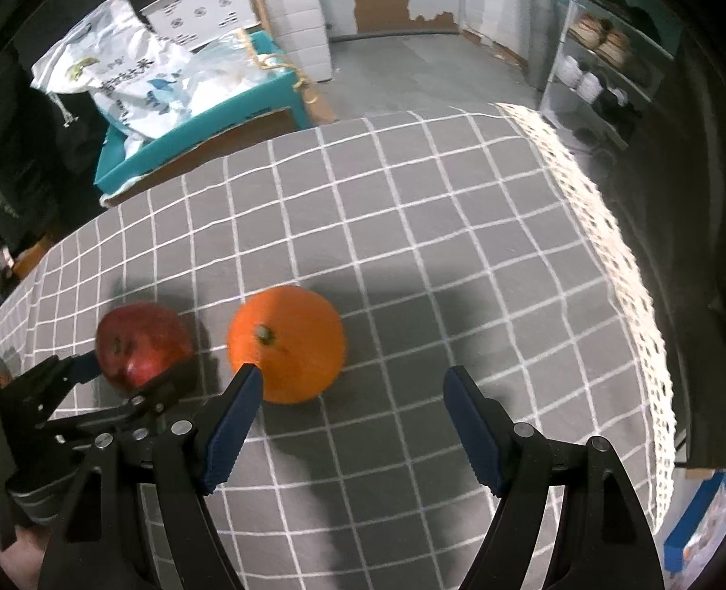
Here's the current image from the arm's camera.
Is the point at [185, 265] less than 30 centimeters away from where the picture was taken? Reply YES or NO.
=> YES
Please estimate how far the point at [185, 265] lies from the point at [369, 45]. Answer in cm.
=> about 144 centimeters
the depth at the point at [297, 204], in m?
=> about 0.21 meters
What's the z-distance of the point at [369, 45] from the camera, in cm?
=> about 103 centimeters
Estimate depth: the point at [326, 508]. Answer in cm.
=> about 14 centimeters
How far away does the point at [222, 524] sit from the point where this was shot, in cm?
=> about 13 centimeters
